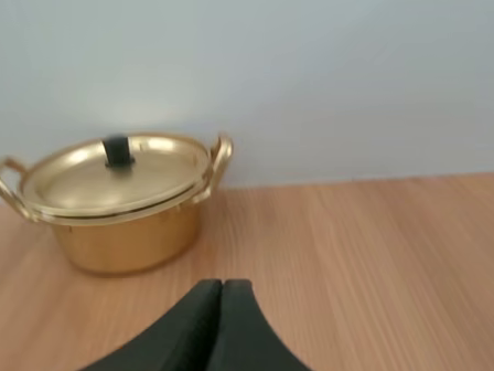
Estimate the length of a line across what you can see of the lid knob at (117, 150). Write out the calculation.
True size ≈ 2.8 cm
Opposite edges: (115, 136), (121, 167)
Size in pixels = sqrt((121 - 115)^2 + (167 - 136)^2) = 32 px
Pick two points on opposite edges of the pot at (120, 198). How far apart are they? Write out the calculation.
True size ≈ 11.7 cm
Opposite edges: (106, 139), (129, 270)
Size in pixels = sqrt((129 - 106)^2 + (270 - 139)^2) = 133 px
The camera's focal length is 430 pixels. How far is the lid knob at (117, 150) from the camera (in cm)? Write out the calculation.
Depth = focal length * true size / size in pixels = 430 * 2.8 / 32 = 37.6 cm
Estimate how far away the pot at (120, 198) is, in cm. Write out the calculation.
Depth = focal length * true size / size in pixels = 430 * 11.7 / 133 = 37.8 cm
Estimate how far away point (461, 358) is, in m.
0.282
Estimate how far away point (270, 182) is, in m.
0.511
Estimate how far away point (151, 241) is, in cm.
36.3
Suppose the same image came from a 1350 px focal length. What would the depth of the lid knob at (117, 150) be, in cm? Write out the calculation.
Depth = focal length * true size / size in pixels = 1350 * 2.8 / 32 = 118.1 cm
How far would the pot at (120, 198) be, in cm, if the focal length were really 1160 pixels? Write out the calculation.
Depth = focal length * true size / size in pixels = 1160 * 11.7 / 133 = 102.0 cm
